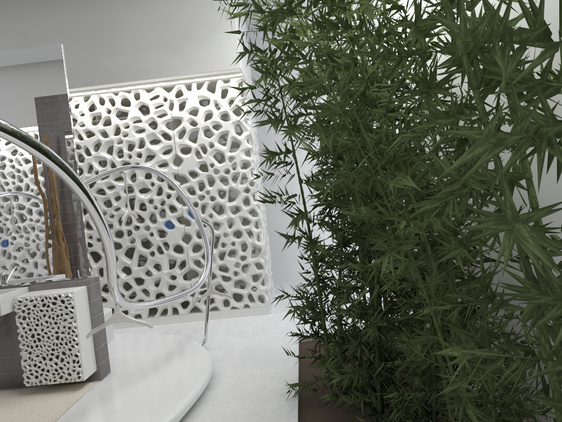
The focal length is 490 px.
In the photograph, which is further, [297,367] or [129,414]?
[297,367]

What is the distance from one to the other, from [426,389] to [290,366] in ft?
6.97

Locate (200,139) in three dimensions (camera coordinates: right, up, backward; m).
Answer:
(-1.05, 0.93, -6.35)

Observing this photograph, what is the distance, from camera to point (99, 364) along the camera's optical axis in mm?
4067

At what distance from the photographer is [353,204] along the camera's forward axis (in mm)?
2687

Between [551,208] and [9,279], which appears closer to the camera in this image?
[551,208]

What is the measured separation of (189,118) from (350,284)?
13.1ft

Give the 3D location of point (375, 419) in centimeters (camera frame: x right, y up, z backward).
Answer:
(62, -136, -319)

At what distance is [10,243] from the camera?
4190 mm

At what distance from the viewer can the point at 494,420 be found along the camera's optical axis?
5.33 ft

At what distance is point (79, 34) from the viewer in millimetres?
5956

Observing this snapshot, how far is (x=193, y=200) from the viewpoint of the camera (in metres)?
6.38

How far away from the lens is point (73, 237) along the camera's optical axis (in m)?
4.16

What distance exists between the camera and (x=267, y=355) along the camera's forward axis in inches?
186

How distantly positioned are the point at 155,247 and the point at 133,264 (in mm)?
371

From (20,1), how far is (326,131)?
606 centimetres

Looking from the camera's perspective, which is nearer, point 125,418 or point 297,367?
point 125,418

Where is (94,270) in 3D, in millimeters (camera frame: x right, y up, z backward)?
(-2474, -791, -6463)

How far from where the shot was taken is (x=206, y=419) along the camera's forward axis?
3.47m

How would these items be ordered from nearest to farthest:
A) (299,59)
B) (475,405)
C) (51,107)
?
(475,405) → (299,59) → (51,107)

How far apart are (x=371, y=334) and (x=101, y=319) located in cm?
252

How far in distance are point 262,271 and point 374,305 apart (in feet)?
11.1

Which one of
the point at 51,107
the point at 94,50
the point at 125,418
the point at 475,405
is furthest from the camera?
the point at 94,50
